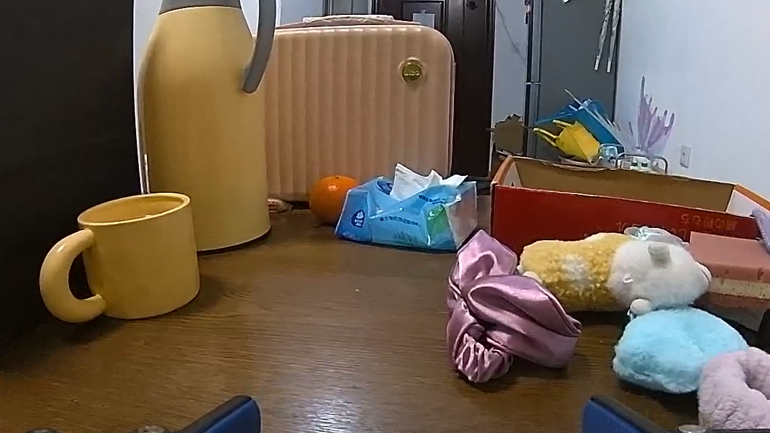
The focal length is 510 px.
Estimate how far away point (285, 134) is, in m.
0.61
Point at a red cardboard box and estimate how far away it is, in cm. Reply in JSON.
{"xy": [540, 201], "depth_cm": 45.3}
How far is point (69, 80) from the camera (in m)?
0.32
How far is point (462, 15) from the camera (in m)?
4.30
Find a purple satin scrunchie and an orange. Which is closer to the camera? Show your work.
Purple satin scrunchie: at (502, 314), depth ≈ 28.8 cm
Orange: at (329, 191), depth ≈ 56.3 cm
Compare the depths: 28.8 < 56.3
Closer to the camera: purple satin scrunchie
